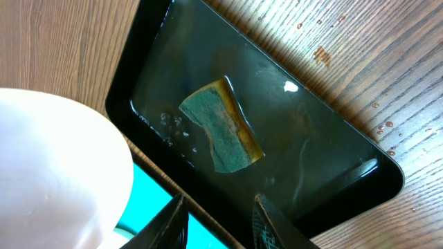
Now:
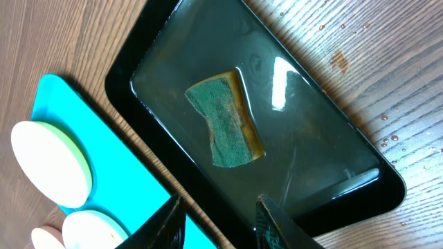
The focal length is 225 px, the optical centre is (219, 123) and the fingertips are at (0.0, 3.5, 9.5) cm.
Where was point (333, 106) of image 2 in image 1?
[320, 102]
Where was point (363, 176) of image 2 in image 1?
[362, 167]
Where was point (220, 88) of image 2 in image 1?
[211, 98]
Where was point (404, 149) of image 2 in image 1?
[401, 134]
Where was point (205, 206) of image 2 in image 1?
[214, 214]
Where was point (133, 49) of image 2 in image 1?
[127, 71]
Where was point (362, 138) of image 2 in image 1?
[354, 130]
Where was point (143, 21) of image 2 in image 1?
[131, 44]
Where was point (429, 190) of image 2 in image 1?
[434, 172]
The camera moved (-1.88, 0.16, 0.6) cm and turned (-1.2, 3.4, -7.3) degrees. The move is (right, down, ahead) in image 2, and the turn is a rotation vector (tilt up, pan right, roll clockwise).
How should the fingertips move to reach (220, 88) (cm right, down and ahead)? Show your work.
In image 1: (211, 98)
Lens distortion: small
Corrected for the turn = (211, 98) rotated by (1.2, -3.4, 7.3) degrees = (201, 91)
Shift in x = 201 − 220 = -19 px
Pixels from centre = 201 − 219 = -18 px
Depth = (focal length × move right − pixels from centre × move ahead) / shift = (225 × (-1.88) − (-18) × 0.6) / (-19) = (-423 − (-10.8)) / (-19) = -412.2 / (-19) = 21.7 cm
Right of the camera = (x − centre x) × depth / focal length = (220 − 219) × 21.7 / 225 = 0.1 cm
Down from the camera = (y − centre y) × depth / focal length = (88 − 123) × 21.7 / 225 = -3.4 cm
Offset = (right, down, depth) − fingertips = (0.1, -3.4, 21.7) − (0.0, 3.5, 9.5) = (0.1, -6.9, 12.2) cm
Between the fingers? no
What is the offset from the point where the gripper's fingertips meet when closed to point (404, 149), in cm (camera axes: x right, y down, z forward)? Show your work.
In image 1: (401, 134)
Lens distortion: small
Corrected for the turn = (401, 134) rotated by (1.2, -3.4, 7.3) degrees = (377, 150)
Shift in x = 377 − 404 = -27 px
Pixels from centre = 377 − 219 = 158 px
Depth = (focal length × move right − pixels from centre × move ahead) / shift = (225 × (-1.88) − 158 × 0.6) / (-27) = (-423 − 94.8) / (-27) = -517.8 / (-27) = 19.2 cm
Right of the camera ≈ 16.0 cm
Down from the camera ≈ 2.3 cm
Offset = (right, down, depth) − fingertips = (16.0, 2.3, 19.2) − (0.0, 3.5, 9.5) = (16.0, -1.2, 9.7) cm
Between the fingers? no
